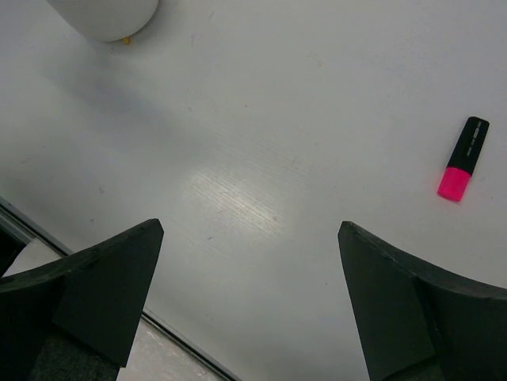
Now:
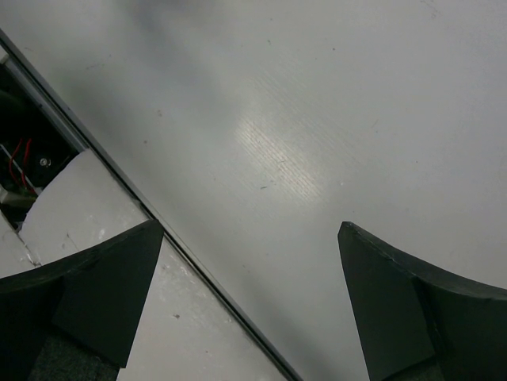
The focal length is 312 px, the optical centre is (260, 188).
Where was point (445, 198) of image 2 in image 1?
[365, 211]
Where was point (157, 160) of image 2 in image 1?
[106, 235]
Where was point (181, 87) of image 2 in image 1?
[118, 163]
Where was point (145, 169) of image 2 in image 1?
hidden
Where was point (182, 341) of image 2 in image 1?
out of view
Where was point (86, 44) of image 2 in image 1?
[19, 140]
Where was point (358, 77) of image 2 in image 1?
[271, 125]
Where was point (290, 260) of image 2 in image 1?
[247, 299]
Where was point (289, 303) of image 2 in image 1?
[255, 340]
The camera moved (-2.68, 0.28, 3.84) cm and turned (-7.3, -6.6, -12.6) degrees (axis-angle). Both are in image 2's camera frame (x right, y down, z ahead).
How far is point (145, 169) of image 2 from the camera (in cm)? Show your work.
Match in image 1: hidden, so can't triangulate
Depth by eye ≈ 37.8 cm
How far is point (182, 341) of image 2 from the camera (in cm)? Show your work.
Match in image 1: out of view, so can't triangulate
Depth by eye ≈ 33.2 cm
